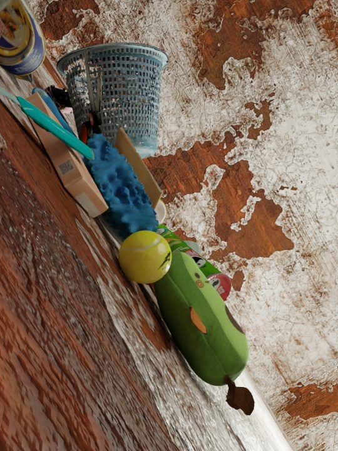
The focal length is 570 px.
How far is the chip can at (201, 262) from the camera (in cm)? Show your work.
Opposite edges: (160, 223), (230, 291)
Real span across the view ≈ 18.5 cm
Apparent span = √((230 − 160)² + (291 − 223)²) = 98 px
Depth = focal length × real span / apparent span = 570 × 18.5 / 98 = 107.6 cm
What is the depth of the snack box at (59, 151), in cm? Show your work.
Opposite edges: (28, 95), (97, 216)
Real span across the view ≈ 17.4 cm
Apparent span = √((97 − 28)² + (216 − 95)²) = 139 px
Depth = focal length × real span / apparent span = 570 × 17.4 / 139 = 71.4 cm
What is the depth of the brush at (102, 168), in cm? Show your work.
Opposite edges: (38, 88), (120, 241)
Real span across the view ≈ 24.6 cm
Apparent span = √((120 − 38)² + (241 − 88)²) = 174 px
Depth = focal length × real span / apparent span = 570 × 24.6 / 174 = 80.6 cm
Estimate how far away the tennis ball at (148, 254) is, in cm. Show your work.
Opposite edges: (145, 230), (145, 284)
Real span across the view ≈ 6.6 cm
Apparent span = 284 − 230 = 54 px
Depth = focal length × real span / apparent span = 570 × 6.6 / 54 = 69.7 cm
